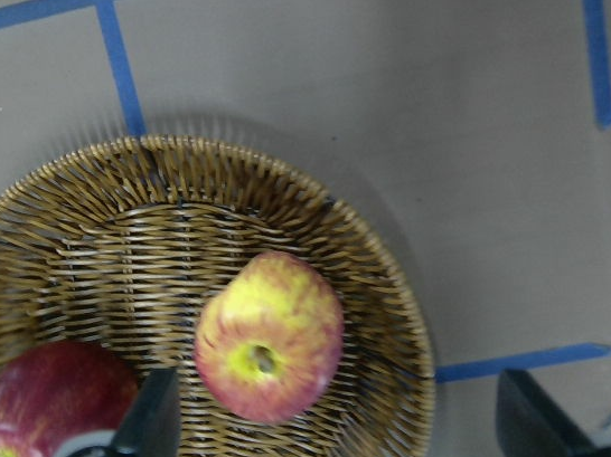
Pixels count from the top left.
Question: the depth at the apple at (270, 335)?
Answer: 21.5 cm.

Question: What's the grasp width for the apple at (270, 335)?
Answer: 7.0 cm.

